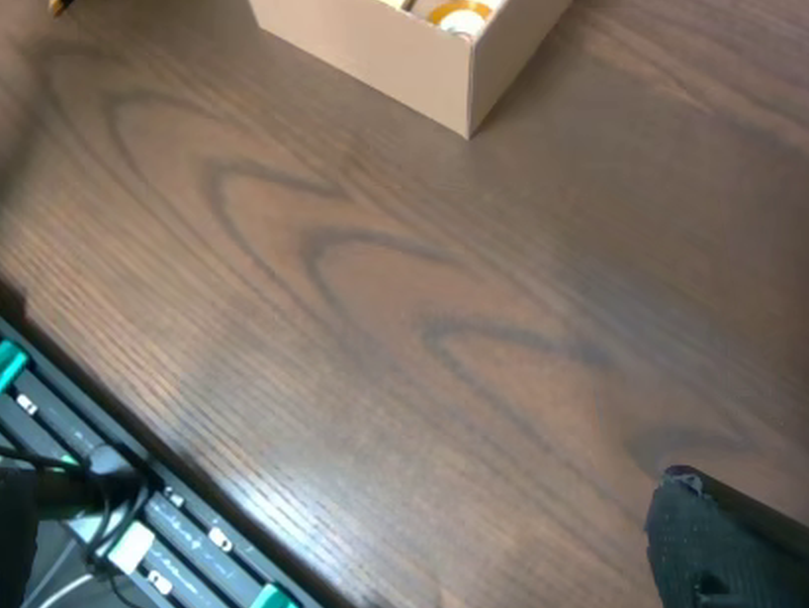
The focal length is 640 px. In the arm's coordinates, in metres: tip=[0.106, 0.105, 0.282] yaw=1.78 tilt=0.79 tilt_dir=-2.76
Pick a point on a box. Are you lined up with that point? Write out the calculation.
Box: at (442, 70)
Going straight down, the gripper lands at: (421, 517)
Gap right in the image: about 0.025 m
Gap up in the image: about 0.259 m
Image right, in the arm's axes = (cos(yaw), sin(yaw)) = (cos(1.78), sin(1.78)) = (-0.208, 0.978)
Image up, in the arm's axes = (-sin(yaw), cos(yaw)) = (-0.978, -0.208)
Move = gap right * image right + gap up * image up = 0.025 * (-0.208, 0.978) + 0.259 * (-0.978, -0.208) = (-0.259, -0.029) m
New position = tip + move = (0.106, 0.105) + (-0.259, -0.029) = (-0.153, 0.076) m
Length of the move = sqrt((-0.259)^2 + (-0.029)^2) = 0.261 m
Lined up (within 0.02 m)? 0.261 >= 0.02, so no
